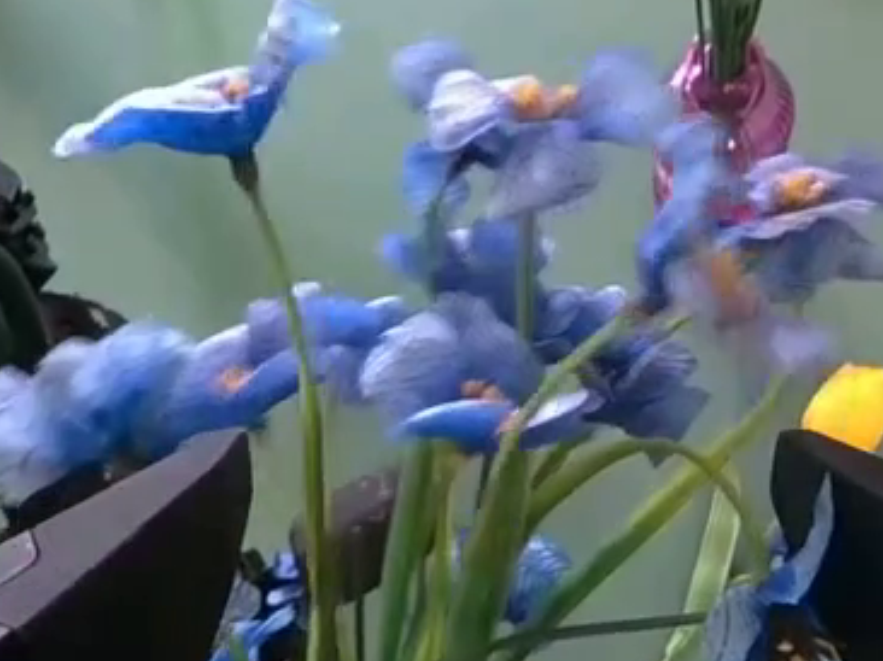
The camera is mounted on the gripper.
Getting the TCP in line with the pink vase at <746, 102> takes 107 millimetres right and 33 millimetres up.
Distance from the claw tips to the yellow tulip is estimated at 299 millimetres.
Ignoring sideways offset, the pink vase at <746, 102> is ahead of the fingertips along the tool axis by 234 millimetres.
